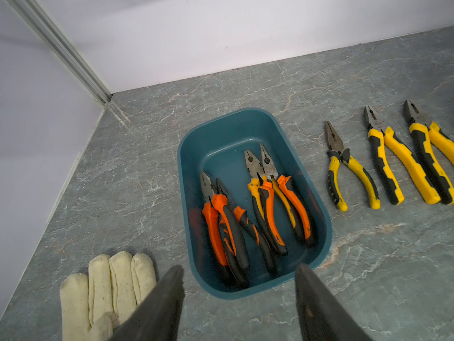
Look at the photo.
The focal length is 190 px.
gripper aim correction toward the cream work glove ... Left 184 mm, then down 175 mm.
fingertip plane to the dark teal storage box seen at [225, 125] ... 271 mm.
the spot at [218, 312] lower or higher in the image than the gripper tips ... Lower.
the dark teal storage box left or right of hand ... Left.
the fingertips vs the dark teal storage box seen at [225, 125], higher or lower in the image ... Lower.
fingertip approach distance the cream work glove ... 114 mm.
